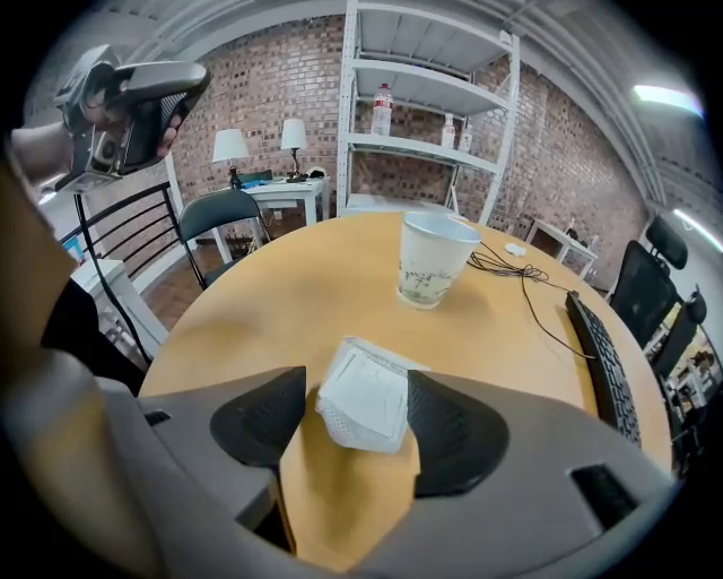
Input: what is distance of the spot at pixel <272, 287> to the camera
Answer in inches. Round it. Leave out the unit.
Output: 8
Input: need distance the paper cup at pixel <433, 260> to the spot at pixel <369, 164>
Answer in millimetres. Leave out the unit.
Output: 1535
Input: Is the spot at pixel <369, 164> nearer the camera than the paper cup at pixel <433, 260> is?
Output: Nope
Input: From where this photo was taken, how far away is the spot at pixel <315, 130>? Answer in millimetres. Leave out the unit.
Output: 1132
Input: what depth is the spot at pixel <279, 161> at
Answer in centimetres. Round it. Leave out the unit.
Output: 130
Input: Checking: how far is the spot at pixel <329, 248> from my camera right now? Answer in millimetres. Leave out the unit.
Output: 276
